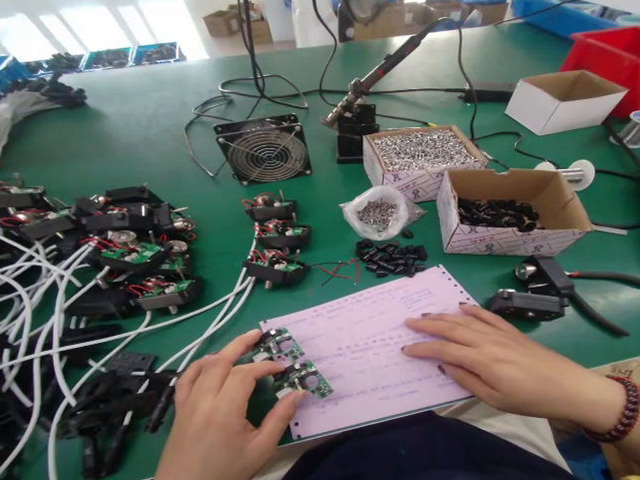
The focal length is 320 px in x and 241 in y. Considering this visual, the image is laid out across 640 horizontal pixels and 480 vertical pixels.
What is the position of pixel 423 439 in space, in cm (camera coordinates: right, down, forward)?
(10.8, 27.8, 31.7)

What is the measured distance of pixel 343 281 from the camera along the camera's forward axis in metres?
0.401

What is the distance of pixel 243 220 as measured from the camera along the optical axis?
19.65 inches

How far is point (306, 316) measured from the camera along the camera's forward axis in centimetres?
36.7

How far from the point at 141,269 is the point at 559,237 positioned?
46.8 cm

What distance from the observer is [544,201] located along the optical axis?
41.5cm

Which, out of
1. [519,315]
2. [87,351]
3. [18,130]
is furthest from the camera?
[18,130]

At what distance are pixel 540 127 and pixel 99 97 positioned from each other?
982mm

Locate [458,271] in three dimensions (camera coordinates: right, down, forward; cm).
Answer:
(17.5, 5.2, 39.1)

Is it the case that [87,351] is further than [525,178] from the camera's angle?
No

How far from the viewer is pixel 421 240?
42.9cm

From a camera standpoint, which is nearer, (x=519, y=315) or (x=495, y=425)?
(x=519, y=315)

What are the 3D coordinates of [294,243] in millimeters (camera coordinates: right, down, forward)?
(-32, 7, 417)

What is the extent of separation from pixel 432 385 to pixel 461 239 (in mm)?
210

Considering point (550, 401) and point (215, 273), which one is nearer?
point (550, 401)

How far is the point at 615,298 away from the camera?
0.345 meters

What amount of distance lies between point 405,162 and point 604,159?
397 millimetres

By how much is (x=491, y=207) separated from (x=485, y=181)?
5.9 cm

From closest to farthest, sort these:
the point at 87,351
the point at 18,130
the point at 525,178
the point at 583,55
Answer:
the point at 87,351
the point at 525,178
the point at 583,55
the point at 18,130

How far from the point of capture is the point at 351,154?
21.48 inches

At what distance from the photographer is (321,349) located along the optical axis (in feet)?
1.122

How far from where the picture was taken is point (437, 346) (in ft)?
0.959

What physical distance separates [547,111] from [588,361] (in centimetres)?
52.7
